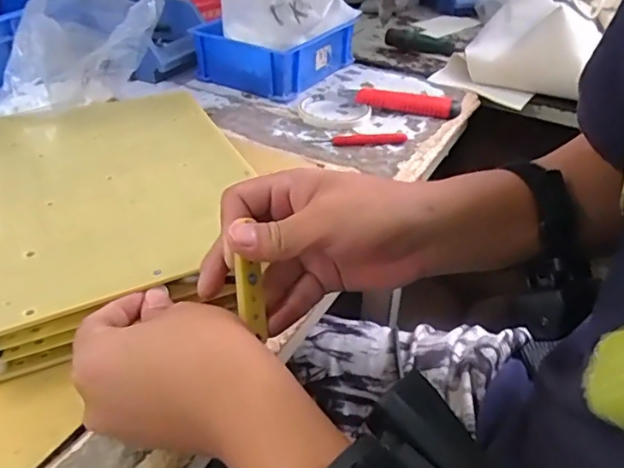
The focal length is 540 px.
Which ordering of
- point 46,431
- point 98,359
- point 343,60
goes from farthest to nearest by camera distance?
point 343,60 → point 46,431 → point 98,359

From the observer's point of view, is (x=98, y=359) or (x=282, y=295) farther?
(x=282, y=295)

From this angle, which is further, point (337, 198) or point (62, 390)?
point (62, 390)

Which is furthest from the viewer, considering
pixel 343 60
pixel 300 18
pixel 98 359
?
pixel 343 60

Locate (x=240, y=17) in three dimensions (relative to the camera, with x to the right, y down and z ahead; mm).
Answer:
(-85, -263, 652)

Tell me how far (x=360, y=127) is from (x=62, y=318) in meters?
0.38

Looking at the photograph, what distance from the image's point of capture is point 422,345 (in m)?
0.49

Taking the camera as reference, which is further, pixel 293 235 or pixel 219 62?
pixel 219 62

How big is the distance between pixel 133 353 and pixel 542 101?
2.079 ft

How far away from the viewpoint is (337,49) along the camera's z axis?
0.72 m

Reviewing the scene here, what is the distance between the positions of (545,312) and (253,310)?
0.17 meters

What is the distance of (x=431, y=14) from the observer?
3.454ft

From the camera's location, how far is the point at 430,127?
0.61 metres

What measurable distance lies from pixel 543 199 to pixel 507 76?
0.44 m

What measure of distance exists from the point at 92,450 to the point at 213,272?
0.345 feet

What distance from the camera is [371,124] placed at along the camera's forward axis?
605mm

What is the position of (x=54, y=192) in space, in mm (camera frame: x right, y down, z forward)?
(-189, -32, 421)

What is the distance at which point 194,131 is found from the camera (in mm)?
518

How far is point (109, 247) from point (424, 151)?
1.096ft

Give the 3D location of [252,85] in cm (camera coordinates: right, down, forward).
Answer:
(-7.2, -18.0, 65.7)

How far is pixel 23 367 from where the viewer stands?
33.0cm

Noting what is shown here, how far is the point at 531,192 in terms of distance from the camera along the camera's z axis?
1.076 ft

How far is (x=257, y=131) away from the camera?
0.59 meters
